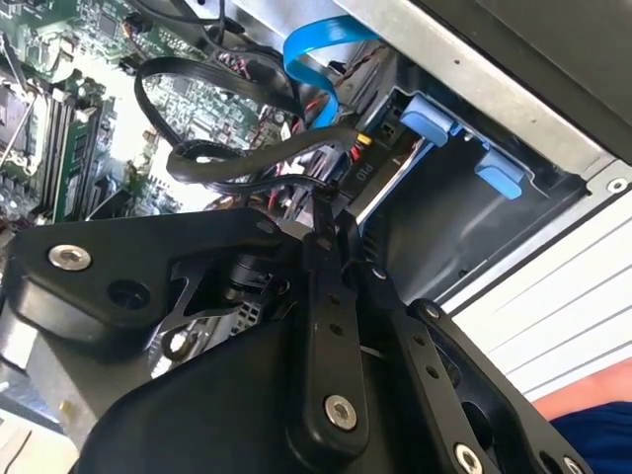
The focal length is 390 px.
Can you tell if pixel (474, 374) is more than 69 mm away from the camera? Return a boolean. true
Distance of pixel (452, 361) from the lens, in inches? 4.1 in
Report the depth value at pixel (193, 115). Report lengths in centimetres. 29.3 cm
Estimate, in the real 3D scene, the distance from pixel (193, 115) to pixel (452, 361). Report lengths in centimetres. 26.0 cm
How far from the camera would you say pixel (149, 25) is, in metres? 0.261 m
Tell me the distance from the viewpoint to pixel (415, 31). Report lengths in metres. 0.102 m
